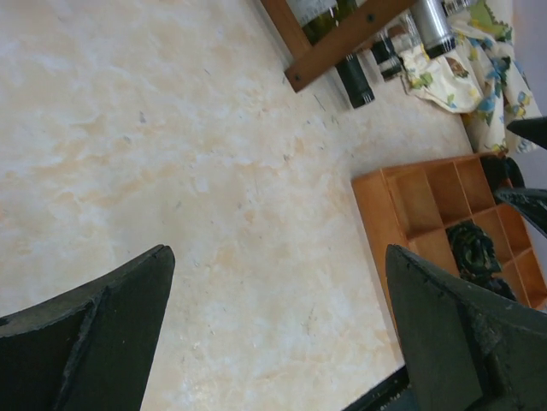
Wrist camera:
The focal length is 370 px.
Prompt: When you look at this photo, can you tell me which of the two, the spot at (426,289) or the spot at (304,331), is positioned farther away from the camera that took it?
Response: spot at (304,331)

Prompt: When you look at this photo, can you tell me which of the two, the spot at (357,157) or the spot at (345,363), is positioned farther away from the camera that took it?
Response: spot at (357,157)

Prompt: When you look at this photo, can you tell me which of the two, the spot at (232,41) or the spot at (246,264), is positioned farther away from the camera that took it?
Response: spot at (232,41)

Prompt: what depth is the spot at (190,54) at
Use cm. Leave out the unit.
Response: 36.4

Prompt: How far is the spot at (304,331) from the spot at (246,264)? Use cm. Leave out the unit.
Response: 9.1

